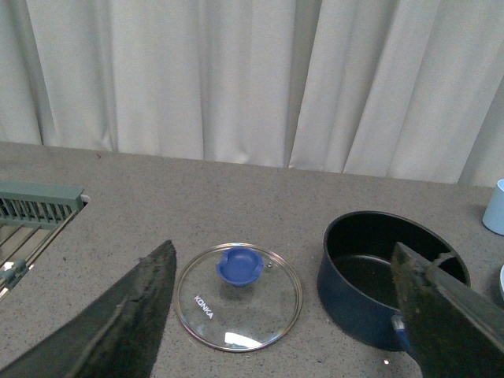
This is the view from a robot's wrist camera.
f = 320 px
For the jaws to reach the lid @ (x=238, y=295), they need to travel 1.1 inches left, 10.3 inches down and 8.5 inches forward.
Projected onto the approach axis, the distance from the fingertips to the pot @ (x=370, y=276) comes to 10.2 inches.
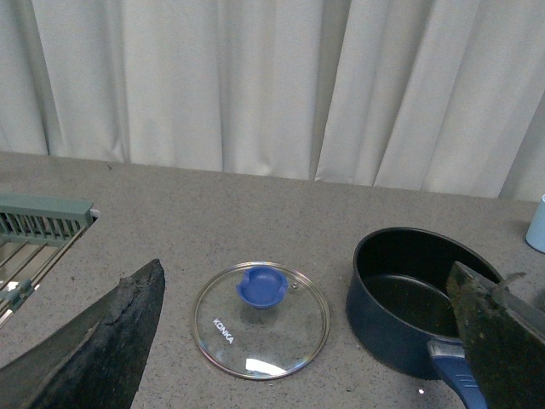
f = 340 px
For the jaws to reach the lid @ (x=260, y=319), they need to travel 1.0 inches left, 10.2 inches down and 8.5 inches forward.
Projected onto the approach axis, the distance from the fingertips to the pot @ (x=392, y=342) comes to 6.1 inches.
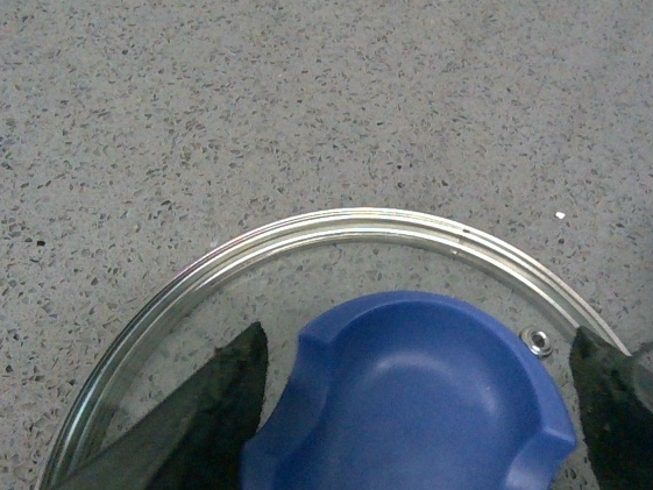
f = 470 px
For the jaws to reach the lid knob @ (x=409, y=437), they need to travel 0.1 inches left, 0.3 inches down and 0.7 inches back.
